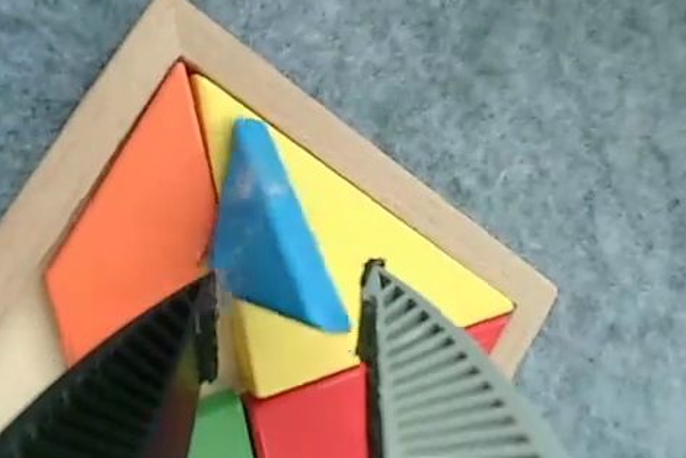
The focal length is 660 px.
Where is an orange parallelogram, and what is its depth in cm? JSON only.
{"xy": [130, 220], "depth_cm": 12.8}
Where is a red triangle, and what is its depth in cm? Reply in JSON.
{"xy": [313, 455], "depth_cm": 14.1}
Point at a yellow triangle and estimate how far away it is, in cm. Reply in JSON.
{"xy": [402, 263], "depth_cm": 14.6}
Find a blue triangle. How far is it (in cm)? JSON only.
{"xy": [267, 231], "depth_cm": 11.6}
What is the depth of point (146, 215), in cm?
12.9
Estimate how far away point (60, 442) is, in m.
0.086
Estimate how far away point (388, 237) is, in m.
0.145
